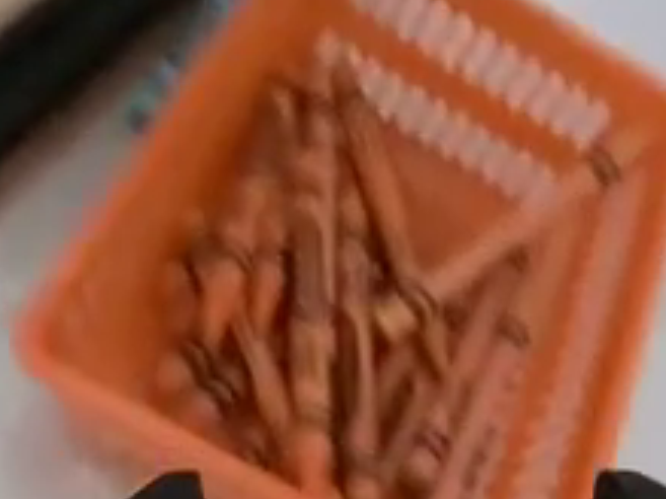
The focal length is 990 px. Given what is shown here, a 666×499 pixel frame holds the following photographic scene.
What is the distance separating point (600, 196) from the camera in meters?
0.266

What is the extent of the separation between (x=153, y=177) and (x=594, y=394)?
0.353 feet

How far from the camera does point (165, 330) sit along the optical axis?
228 mm

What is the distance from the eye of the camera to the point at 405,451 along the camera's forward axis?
230mm

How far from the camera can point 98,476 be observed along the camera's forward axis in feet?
0.724

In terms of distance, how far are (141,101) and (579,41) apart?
116mm

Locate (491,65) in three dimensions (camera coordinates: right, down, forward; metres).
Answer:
(0.042, -0.048, 0.270)

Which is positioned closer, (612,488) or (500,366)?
(612,488)

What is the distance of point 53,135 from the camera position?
0.849ft

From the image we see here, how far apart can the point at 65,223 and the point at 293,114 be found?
65mm

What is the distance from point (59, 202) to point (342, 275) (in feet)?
0.244

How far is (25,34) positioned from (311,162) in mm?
79

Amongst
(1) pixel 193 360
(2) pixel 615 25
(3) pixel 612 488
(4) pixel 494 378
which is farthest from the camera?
(2) pixel 615 25

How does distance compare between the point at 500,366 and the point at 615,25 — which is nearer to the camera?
the point at 500,366

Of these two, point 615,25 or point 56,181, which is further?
point 615,25

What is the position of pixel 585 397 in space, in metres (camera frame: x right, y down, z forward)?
(0.057, 0.034, 0.223)

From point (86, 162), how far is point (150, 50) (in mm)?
43

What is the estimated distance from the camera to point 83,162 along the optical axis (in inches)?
10.19

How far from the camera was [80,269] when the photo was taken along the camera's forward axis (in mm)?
178

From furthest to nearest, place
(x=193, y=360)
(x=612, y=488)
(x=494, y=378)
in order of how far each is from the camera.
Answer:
(x=494, y=378) → (x=193, y=360) → (x=612, y=488)

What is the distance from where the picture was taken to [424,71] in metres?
0.277

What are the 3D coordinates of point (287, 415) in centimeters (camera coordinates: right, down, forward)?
(-1.0, 3.7, 21.8)

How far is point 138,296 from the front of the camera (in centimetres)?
22.0
